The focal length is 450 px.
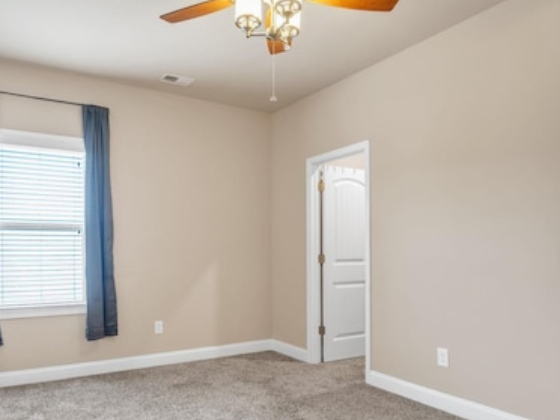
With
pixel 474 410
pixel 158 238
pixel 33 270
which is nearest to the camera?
pixel 474 410

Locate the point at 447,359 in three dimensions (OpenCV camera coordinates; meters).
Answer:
(1.20, 1.09, 3.27)

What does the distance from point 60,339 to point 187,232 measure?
161 cm

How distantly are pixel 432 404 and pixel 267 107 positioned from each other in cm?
343

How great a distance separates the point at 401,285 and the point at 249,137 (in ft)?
8.11

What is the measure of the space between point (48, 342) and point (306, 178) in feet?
9.67

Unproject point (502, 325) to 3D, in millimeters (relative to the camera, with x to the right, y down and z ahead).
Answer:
(1425, 762, 2982)

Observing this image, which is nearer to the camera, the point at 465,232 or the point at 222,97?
the point at 465,232

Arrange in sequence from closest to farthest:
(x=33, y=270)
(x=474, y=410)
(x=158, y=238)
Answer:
(x=474, y=410) → (x=33, y=270) → (x=158, y=238)

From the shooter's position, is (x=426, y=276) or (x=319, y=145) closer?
(x=426, y=276)

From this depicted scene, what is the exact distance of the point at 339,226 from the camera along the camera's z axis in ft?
15.9

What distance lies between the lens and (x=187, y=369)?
4.21 metres

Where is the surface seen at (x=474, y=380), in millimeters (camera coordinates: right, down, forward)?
(1319, 1169, 3086)

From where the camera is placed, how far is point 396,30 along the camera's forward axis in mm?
3456

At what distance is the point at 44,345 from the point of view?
3.74 metres

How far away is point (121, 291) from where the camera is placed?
4189mm

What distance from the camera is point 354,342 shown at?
4.85 metres

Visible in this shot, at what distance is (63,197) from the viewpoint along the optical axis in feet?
13.0

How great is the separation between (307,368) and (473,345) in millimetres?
1723

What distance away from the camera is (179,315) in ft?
14.8

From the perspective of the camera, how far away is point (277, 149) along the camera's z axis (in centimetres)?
524

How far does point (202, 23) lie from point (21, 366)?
3171 millimetres

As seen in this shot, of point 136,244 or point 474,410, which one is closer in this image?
point 474,410
